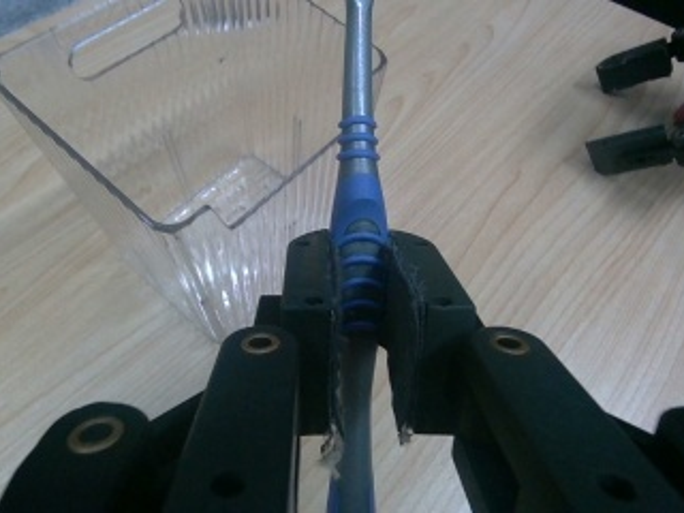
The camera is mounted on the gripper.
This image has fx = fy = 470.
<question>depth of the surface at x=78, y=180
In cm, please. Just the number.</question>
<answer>15.7</answer>
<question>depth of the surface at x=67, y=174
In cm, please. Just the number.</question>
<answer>16.4</answer>
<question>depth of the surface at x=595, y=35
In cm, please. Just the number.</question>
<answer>38.3</answer>
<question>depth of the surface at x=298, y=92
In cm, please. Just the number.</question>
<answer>22.8</answer>
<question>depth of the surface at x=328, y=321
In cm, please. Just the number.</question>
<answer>7.6</answer>
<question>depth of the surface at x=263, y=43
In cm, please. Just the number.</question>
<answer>21.8</answer>
